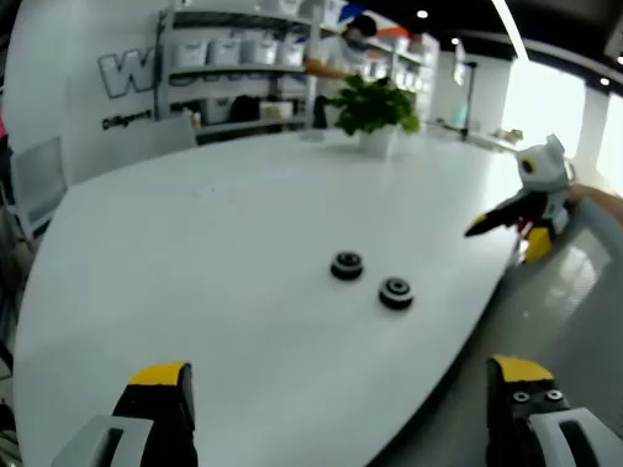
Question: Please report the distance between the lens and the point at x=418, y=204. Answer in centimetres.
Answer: That's 56.3 centimetres.

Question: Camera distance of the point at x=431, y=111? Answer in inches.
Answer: Its depth is about 175.9 inches.

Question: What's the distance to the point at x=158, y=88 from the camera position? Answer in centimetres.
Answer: Around 193.1 centimetres.

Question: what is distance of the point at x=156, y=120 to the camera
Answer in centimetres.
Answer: 208.5 centimetres.

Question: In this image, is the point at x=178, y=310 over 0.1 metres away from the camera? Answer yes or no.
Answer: Yes.

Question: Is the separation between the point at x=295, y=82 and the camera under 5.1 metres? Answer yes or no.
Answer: Yes.

